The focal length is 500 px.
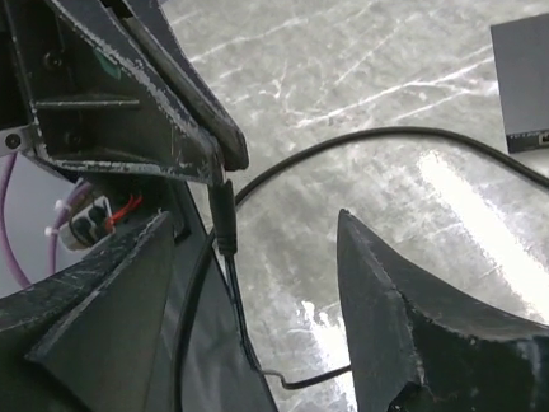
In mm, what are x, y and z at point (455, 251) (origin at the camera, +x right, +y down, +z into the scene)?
(123, 30, 343)

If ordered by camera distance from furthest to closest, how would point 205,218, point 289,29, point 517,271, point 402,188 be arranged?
point 289,29 > point 205,218 > point 402,188 > point 517,271

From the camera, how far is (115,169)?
17.5 centimetres

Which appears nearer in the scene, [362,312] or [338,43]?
[362,312]

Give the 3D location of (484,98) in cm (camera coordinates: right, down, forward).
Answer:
(16.1, -8.2, 37.8)

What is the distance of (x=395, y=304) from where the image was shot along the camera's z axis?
82mm

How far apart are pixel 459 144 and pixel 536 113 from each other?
5.8 centimetres

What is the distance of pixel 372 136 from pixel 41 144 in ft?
0.921

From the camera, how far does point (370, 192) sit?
38.9 cm

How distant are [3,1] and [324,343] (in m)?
0.285

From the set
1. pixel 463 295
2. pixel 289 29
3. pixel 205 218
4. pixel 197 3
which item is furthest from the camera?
pixel 197 3

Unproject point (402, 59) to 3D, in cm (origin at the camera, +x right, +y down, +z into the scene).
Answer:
(11.1, -12.8, 42.7)

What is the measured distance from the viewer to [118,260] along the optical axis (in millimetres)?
104

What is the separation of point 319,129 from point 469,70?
13.1 centimetres

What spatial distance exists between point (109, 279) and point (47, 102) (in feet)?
0.366

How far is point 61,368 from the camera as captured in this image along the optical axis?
0.072 metres

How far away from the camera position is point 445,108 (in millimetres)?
389

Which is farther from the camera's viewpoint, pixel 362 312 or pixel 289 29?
pixel 289 29

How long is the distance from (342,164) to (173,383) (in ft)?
0.705

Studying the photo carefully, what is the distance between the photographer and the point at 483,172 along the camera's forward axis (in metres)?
0.356

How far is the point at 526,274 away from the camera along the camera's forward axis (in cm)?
31.8

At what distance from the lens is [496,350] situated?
1.71 inches

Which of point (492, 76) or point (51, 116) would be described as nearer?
point (51, 116)
